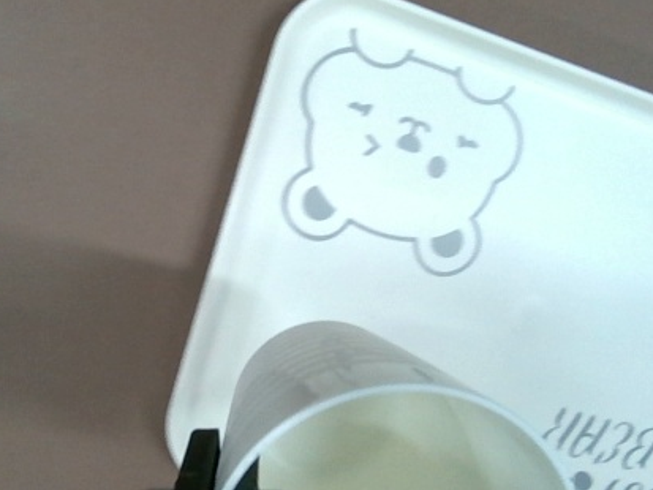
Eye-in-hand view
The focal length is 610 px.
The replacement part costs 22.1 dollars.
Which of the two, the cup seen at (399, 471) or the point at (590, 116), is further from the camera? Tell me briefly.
The point at (590, 116).
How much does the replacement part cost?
The replacement part costs 22.1 dollars.
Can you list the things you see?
I see a pale cup, a white tray with a cartoon bear printed on it, a brown surface, and a bit of a black gripper.
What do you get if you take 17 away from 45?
Taking 17 away from 45 leaves 28.
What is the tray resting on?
The tray is on a plain brown surface.
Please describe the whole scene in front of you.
A white tray with rounded corners lies on a plain brown surface, with a grey line drawing of a bear's face and some grey lettering that appear upside down. A pale cup is in the foreground with its open rim towards me, and a dark gripper tip is at its left edge.
